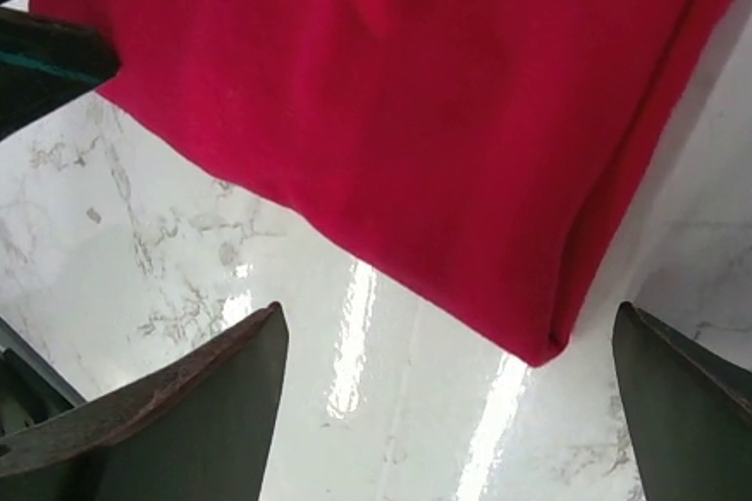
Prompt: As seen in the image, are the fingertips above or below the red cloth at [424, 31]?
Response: below

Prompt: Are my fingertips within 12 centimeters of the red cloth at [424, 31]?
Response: yes

